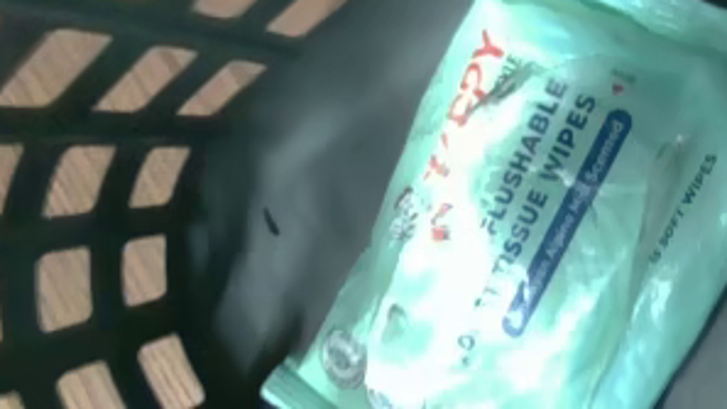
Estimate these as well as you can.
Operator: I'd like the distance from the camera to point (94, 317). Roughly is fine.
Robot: approximately 19 cm
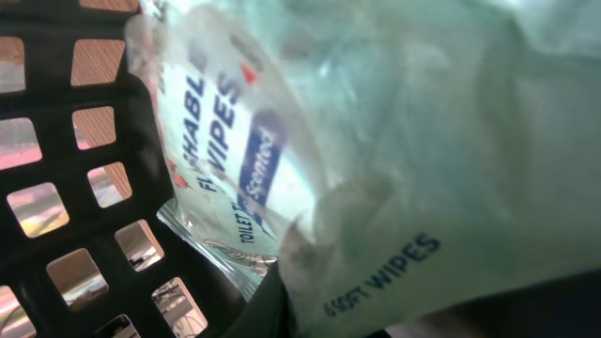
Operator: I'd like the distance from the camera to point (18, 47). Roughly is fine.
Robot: approximately 7 cm
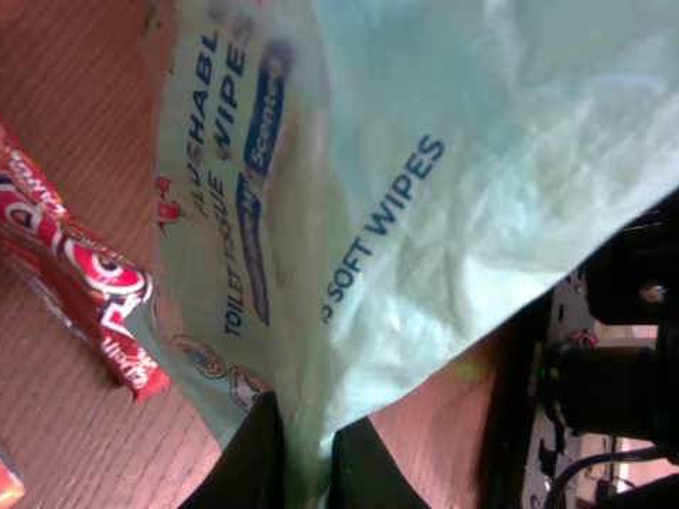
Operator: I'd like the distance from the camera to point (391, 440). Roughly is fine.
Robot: approximately 29 cm
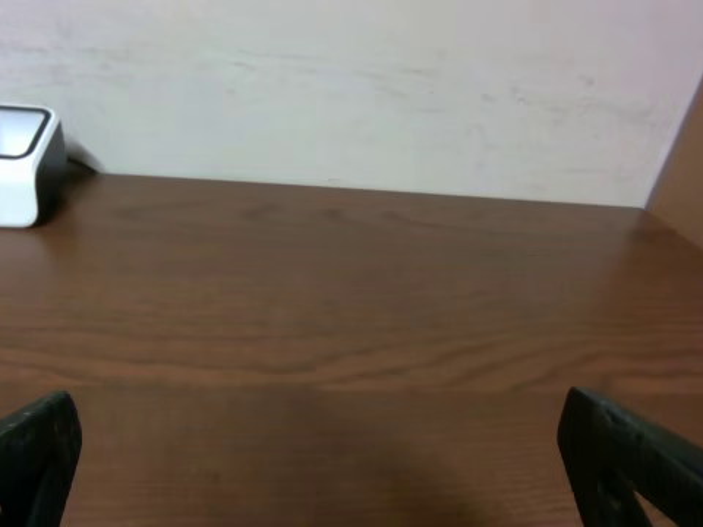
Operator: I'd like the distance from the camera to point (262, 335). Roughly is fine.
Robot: approximately 35 cm
